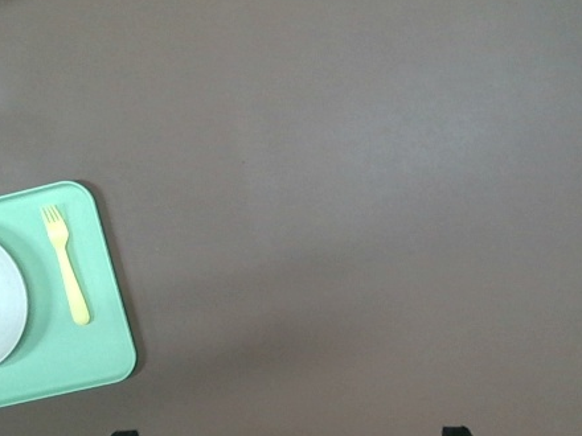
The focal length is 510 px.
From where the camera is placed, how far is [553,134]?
60.2 centimetres

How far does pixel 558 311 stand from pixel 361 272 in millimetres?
251

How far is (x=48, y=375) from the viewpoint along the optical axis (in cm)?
68.1

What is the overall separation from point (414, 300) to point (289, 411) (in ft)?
0.715

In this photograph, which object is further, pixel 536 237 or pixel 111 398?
pixel 111 398

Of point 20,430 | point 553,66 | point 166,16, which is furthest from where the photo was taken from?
point 20,430

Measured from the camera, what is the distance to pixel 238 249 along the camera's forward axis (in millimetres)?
650

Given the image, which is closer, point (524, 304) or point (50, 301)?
point (524, 304)

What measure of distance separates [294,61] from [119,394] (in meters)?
0.483

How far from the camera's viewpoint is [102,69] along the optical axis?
658 mm

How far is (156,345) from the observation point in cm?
66.8

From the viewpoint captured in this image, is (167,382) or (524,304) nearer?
(524,304)

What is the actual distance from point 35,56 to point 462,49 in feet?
1.720

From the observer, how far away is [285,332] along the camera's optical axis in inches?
25.56

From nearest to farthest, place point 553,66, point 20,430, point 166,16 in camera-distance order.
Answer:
1. point 553,66
2. point 166,16
3. point 20,430

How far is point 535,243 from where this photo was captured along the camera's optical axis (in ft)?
2.002

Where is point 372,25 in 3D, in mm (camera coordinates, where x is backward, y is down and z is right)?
(-620, -230, 98)

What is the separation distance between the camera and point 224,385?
66.1 cm

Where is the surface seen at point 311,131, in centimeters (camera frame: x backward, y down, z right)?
(-63.4, -10.5, 2.6)

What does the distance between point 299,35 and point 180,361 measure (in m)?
0.437

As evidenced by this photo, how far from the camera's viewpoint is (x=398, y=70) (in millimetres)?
619

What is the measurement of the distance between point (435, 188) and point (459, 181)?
1.18 inches

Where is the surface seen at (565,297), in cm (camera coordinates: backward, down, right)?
(-60.9, 9.9, 34.2)
